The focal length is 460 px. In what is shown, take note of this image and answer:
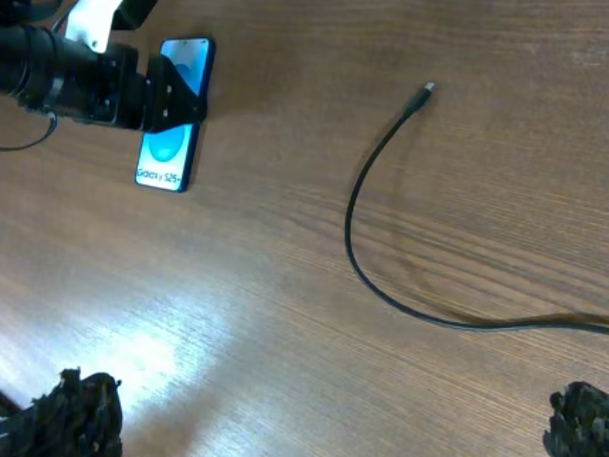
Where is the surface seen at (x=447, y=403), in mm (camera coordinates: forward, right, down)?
(317, 102, 124)

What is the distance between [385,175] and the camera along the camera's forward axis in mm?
360

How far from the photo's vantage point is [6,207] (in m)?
0.664

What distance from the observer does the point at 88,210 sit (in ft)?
1.847

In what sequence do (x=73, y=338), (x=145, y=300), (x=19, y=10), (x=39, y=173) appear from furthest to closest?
(x=39, y=173)
(x=73, y=338)
(x=145, y=300)
(x=19, y=10)

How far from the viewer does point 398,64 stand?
364mm

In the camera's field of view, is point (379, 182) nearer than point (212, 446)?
Yes

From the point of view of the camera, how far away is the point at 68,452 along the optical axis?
0.081 meters

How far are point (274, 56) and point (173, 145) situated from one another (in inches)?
5.51

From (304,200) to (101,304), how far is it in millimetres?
284

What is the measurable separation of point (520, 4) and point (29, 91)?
36.5 centimetres

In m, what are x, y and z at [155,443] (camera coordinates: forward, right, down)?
(0.468, -0.147, 0.214)

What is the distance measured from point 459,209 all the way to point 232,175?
8.67 inches

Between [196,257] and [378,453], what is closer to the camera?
[378,453]

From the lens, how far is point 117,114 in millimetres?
394

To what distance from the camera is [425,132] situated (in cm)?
34.6

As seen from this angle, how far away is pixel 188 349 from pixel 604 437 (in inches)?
16.61

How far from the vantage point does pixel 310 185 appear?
0.398 meters

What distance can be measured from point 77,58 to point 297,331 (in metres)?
0.279

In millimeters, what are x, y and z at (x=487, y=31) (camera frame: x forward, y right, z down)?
(328, 135, -145)

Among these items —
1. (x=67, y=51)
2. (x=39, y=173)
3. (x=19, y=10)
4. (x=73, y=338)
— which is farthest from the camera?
(x=39, y=173)

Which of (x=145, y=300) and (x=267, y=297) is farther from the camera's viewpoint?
(x=145, y=300)

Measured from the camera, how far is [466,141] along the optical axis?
328mm
